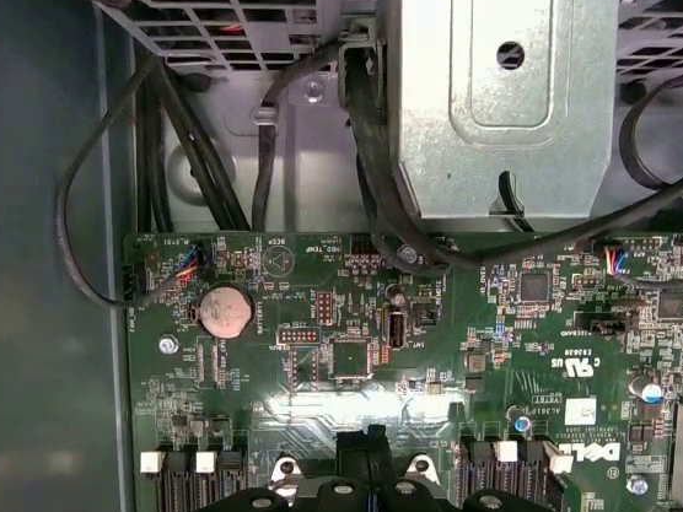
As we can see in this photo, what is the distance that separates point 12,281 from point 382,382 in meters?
0.134

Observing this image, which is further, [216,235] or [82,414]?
[216,235]

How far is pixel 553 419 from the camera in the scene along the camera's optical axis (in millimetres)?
204

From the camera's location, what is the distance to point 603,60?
0.107m

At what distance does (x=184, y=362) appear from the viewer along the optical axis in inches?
7.66

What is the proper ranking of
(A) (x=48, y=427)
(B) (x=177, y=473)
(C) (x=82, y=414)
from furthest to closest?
(B) (x=177, y=473) → (C) (x=82, y=414) → (A) (x=48, y=427)

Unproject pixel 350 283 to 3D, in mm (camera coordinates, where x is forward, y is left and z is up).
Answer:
(194, -4, -11)

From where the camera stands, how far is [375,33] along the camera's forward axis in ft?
0.417

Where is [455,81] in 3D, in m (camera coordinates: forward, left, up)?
(0.106, -0.025, 0.038)

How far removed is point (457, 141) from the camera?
107 millimetres

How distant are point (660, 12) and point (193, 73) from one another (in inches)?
6.10

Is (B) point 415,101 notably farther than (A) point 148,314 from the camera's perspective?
No

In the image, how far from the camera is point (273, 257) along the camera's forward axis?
0.191 m

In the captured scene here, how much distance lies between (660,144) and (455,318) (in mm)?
116

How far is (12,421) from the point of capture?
12.5 centimetres

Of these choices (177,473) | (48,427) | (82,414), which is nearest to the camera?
(48,427)

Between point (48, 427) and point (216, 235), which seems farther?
point (216, 235)

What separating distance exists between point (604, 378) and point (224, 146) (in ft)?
0.608

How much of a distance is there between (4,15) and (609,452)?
0.261 metres

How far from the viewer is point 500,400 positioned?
0.663 feet

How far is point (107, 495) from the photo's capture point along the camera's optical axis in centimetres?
18.0

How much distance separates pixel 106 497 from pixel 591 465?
0.195 meters

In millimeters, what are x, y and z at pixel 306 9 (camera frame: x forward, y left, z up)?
(125, 9, 64)
